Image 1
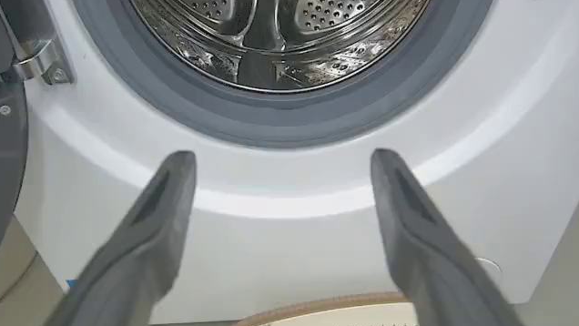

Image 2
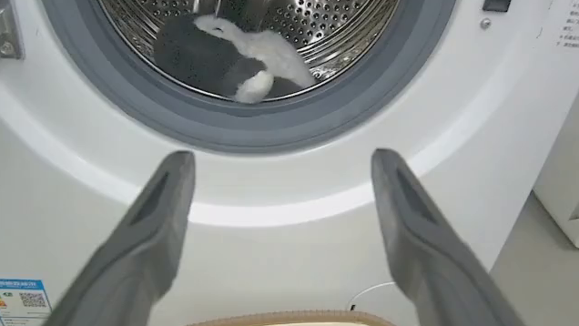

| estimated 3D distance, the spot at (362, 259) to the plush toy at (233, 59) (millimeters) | 270 |
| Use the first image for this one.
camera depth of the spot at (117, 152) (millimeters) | 446 |
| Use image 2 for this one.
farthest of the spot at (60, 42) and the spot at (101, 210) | spot at (101, 210) |
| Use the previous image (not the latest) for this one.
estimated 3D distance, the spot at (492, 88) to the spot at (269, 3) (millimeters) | 457 |
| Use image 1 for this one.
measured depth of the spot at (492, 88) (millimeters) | 404 |
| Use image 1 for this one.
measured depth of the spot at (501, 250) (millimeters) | 529 |
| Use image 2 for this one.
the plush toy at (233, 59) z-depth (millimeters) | 497 |
